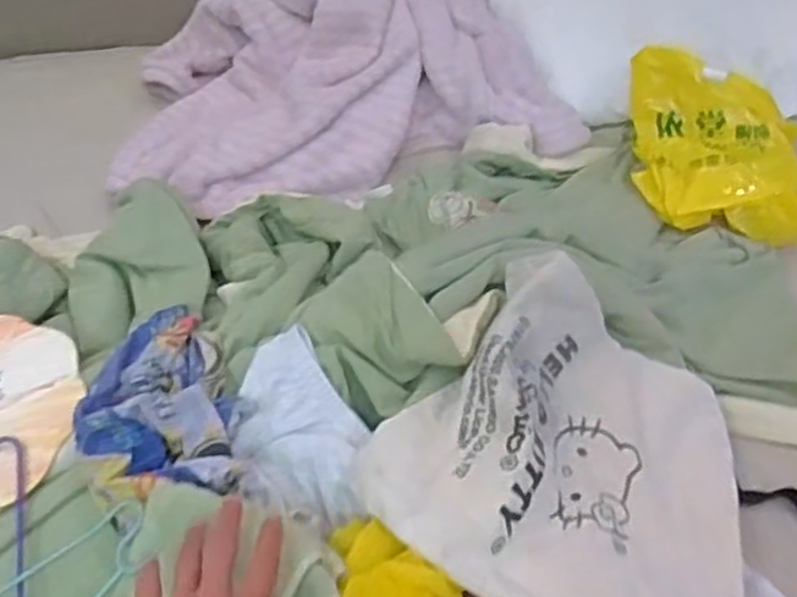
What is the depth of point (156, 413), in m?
0.656
